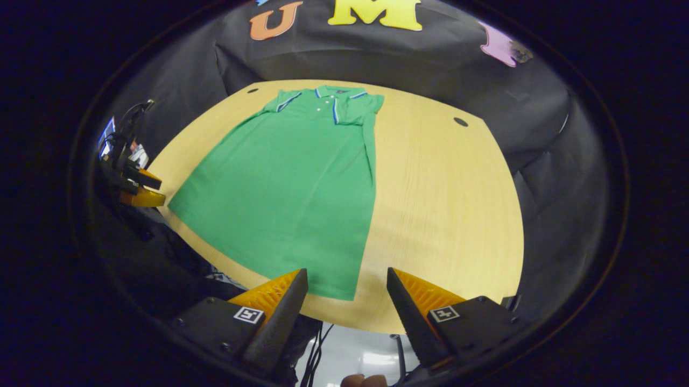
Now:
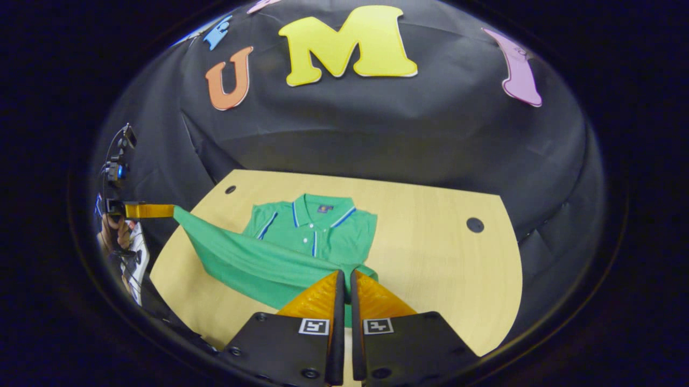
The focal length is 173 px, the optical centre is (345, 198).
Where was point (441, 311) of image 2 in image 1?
[440, 152]
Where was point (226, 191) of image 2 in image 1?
[248, 92]
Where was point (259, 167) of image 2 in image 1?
[281, 78]
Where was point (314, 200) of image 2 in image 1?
[333, 88]
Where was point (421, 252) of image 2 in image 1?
[417, 119]
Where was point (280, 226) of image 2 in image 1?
[304, 97]
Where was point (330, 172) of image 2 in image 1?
[345, 80]
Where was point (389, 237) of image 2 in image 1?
[393, 109]
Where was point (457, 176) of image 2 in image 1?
[445, 94]
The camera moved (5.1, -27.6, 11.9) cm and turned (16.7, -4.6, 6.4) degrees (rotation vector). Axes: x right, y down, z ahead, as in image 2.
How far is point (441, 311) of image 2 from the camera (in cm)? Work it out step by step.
Match in image 1: (440, 152)
Lens distortion: too large to triangulate
Depth ≈ 21.1 cm
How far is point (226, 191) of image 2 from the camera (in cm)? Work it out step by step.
Match in image 1: (248, 92)
Lens distortion: too large to triangulate
Depth ≈ 62.0 cm
